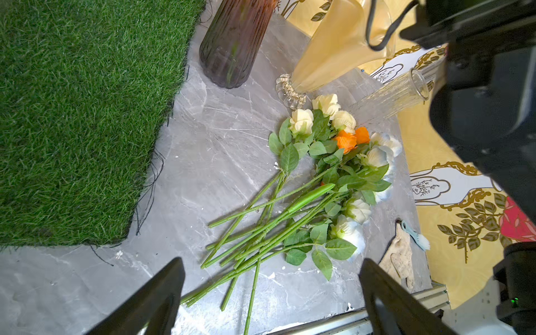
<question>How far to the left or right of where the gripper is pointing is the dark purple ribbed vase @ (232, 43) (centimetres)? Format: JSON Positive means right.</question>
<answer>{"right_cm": -6.0}</answer>
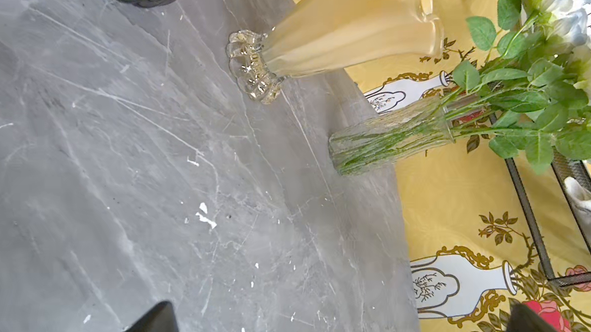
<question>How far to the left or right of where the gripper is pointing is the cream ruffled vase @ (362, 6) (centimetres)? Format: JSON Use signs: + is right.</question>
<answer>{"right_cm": 2.6}</answer>
